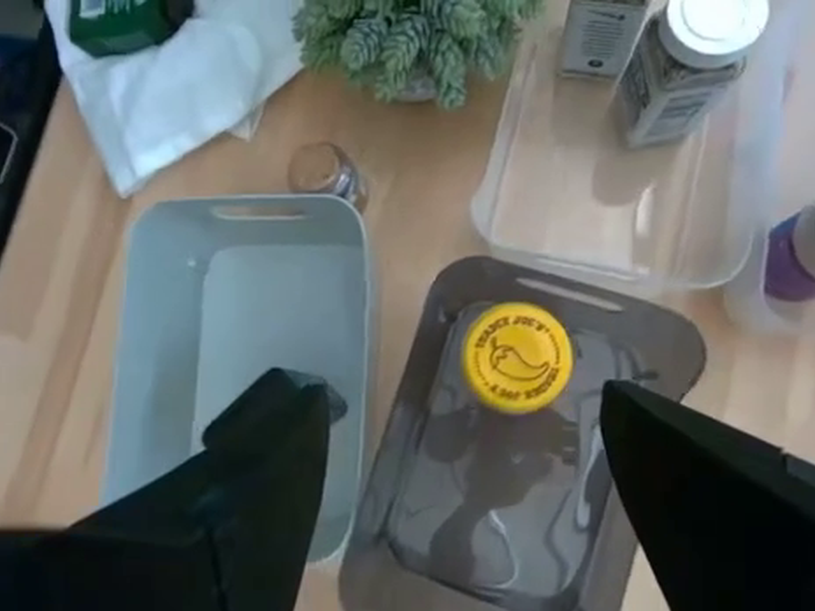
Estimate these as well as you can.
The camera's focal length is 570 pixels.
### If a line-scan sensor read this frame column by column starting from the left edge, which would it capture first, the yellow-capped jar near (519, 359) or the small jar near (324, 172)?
the small jar

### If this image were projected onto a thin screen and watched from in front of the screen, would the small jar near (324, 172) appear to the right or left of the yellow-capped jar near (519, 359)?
left

